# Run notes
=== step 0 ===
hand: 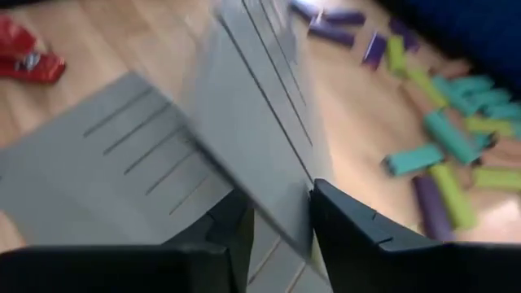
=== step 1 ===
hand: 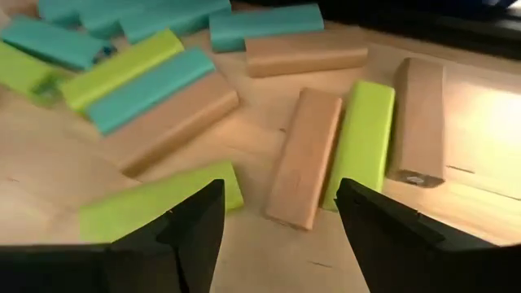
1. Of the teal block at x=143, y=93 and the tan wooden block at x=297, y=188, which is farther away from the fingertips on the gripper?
The teal block
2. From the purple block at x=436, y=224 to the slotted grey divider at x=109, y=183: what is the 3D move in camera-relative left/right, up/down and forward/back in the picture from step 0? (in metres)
Left: 0.342 m, then up: 0.049 m, then back: 0.026 m
